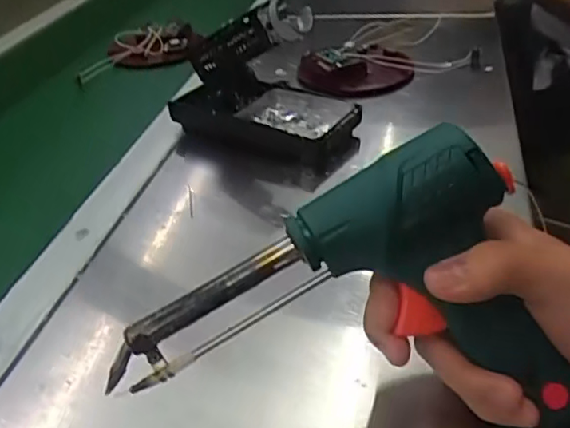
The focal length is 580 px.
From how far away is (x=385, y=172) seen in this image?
0.247m

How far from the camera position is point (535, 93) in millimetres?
935

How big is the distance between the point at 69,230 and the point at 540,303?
0.332m

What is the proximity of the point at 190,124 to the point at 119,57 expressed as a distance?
0.243m

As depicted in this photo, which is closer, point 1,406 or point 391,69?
point 1,406

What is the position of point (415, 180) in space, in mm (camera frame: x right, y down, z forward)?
(53, -14, 239)

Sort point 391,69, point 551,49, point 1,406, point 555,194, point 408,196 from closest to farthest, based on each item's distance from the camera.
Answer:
point 408,196 < point 1,406 < point 391,69 < point 551,49 < point 555,194

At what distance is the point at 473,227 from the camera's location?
0.815 ft

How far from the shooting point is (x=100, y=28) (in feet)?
3.621

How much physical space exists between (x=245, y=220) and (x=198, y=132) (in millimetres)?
113

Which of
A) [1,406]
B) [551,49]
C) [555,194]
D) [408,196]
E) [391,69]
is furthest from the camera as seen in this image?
[555,194]

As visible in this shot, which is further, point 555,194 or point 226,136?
point 555,194

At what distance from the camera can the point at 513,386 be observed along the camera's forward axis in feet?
0.806

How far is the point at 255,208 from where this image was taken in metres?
0.612

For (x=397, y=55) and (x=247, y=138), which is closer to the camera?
(x=247, y=138)

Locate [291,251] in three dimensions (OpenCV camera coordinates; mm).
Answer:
(3, 16, 252)

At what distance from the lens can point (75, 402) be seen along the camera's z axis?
1.007 feet

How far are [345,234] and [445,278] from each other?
0.145ft

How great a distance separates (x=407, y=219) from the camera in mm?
240

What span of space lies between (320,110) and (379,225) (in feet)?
1.061

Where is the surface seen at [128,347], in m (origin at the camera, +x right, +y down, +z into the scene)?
(-0.067, 0.057, 0.250)

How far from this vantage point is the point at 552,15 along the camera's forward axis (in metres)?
0.941

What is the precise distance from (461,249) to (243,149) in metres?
0.308
